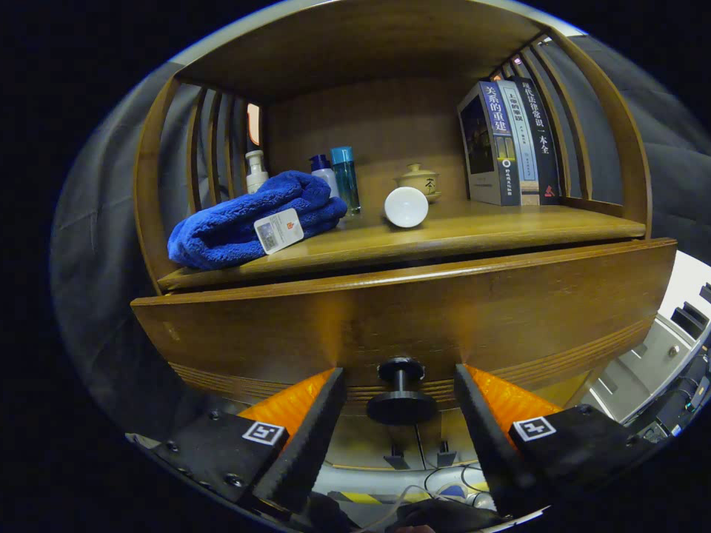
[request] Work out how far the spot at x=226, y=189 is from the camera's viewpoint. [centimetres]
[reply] It's 37.1 cm away.
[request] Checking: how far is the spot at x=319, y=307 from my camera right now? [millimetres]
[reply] 130 mm, roughly.
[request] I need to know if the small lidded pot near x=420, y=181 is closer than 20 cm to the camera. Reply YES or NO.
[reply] NO
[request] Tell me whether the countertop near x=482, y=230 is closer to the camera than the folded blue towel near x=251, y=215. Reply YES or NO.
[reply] YES
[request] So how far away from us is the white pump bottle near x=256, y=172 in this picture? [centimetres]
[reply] 41.3 cm, roughly.
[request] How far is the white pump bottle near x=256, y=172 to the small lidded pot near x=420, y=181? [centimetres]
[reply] approx 31.0 cm
